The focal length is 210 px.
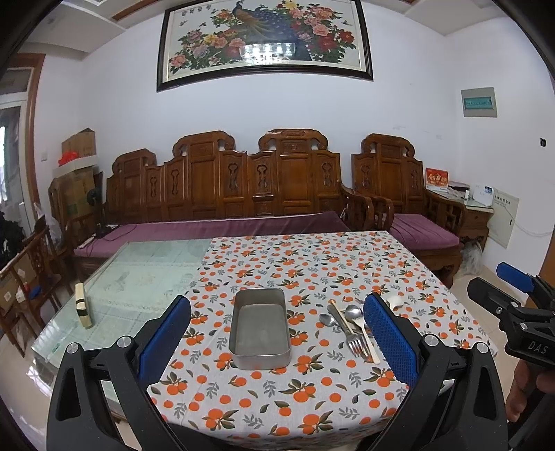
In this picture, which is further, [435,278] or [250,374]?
[435,278]

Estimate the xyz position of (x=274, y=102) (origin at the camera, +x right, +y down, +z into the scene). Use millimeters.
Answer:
(-23, -1021, 1404)

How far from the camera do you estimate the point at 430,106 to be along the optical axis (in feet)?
4.339

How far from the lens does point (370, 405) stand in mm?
268

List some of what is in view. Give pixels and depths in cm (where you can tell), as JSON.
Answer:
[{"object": "carved wooden sofa", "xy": [222, 187], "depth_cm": 156.0}, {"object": "empty metal tray", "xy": [260, 328], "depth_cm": 47.6}, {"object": "small yellow-and-dark box", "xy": [82, 305]}, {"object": "glass tabletop", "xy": [139, 278]}, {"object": "orange-print tablecloth", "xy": [312, 264], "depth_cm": 74.0}]

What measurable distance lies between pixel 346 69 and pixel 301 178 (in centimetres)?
102.6

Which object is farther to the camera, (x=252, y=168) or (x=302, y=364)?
(x=252, y=168)

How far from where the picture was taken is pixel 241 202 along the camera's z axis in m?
1.571

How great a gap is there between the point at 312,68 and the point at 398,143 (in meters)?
0.930

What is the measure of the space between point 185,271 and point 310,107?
1.446 meters

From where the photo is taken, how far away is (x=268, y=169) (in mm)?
1542

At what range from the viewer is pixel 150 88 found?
4.227ft

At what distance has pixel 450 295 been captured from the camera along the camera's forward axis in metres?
0.501

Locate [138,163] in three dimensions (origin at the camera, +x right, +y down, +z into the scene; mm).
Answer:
(-1218, -639, 1505)

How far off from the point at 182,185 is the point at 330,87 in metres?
1.420

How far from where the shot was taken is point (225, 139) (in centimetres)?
148.0

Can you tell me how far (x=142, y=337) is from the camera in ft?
0.230

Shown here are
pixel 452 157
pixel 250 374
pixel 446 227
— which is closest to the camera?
pixel 250 374
